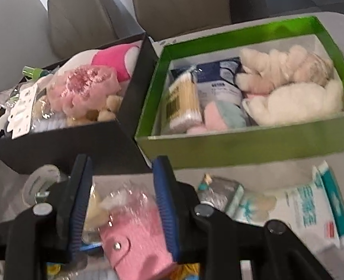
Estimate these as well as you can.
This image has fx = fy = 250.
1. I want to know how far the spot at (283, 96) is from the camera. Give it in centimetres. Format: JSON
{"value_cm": 28.4}
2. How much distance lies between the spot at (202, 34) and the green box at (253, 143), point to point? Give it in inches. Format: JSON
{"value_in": 14.1}
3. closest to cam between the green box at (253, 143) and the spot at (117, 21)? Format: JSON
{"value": "green box at (253, 143)"}
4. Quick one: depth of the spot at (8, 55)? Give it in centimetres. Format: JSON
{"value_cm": 102.2}
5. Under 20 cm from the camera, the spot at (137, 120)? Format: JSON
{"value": false}
